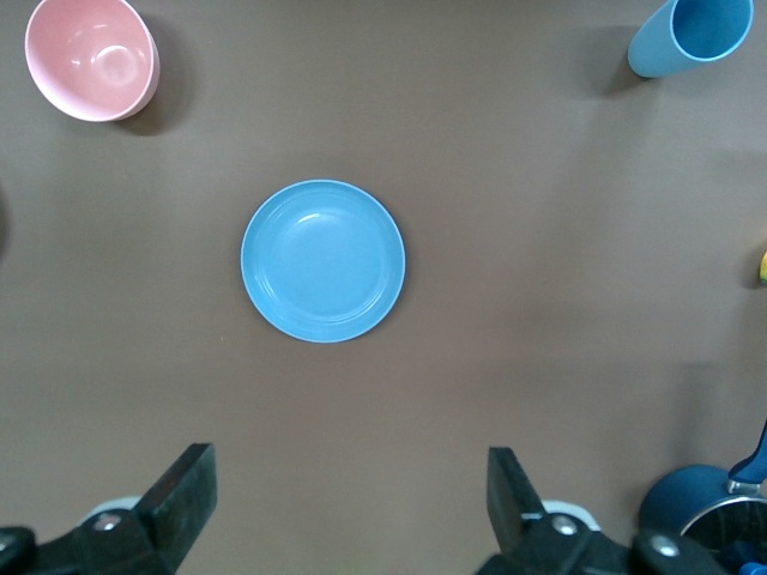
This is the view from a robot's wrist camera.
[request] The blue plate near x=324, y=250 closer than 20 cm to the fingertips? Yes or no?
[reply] No
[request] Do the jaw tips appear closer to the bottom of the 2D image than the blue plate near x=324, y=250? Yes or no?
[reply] Yes
